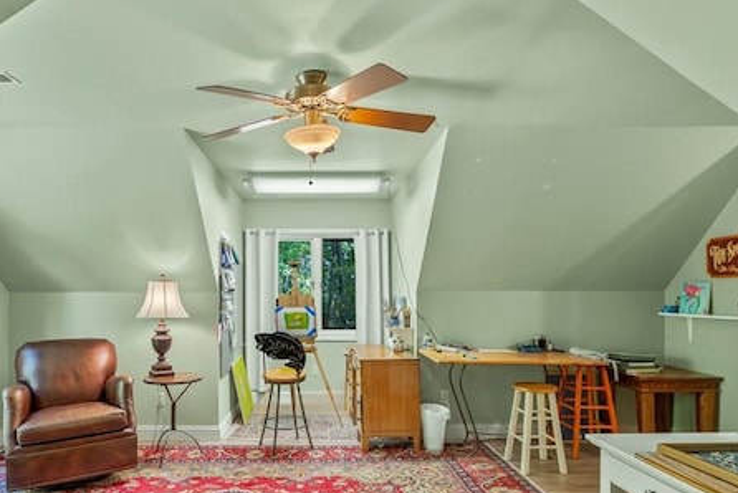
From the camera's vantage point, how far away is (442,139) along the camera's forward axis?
362 centimetres

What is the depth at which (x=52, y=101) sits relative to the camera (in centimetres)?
291

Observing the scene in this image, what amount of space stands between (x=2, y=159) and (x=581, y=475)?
4.67 meters

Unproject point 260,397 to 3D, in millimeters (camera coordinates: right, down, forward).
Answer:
(-1296, 1801, 5792)

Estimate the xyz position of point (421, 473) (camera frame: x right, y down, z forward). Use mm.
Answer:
(357, 1602, 3498)

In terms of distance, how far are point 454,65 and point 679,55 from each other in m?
1.06

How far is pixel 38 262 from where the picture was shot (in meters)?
3.99

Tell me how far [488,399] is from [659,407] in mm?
1310

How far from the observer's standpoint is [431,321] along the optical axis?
4.58 meters

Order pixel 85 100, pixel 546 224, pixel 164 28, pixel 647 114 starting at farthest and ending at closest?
pixel 546 224, pixel 647 114, pixel 85 100, pixel 164 28

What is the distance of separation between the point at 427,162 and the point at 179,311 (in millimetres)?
2300

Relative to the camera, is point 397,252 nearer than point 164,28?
No

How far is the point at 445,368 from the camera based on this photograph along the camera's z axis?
15.0ft

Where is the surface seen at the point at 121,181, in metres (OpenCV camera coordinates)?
(-1.85, -0.48, 3.65)

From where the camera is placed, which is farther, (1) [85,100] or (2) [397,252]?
(2) [397,252]

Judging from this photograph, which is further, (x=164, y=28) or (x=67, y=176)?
(x=67, y=176)

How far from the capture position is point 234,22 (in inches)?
85.8

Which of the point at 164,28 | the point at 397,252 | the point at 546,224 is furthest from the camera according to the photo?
the point at 397,252

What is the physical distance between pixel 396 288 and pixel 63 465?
3.69 m

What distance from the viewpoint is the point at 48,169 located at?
353 cm

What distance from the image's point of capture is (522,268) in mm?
4456

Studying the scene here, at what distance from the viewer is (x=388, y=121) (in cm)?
268

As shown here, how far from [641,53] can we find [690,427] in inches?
123
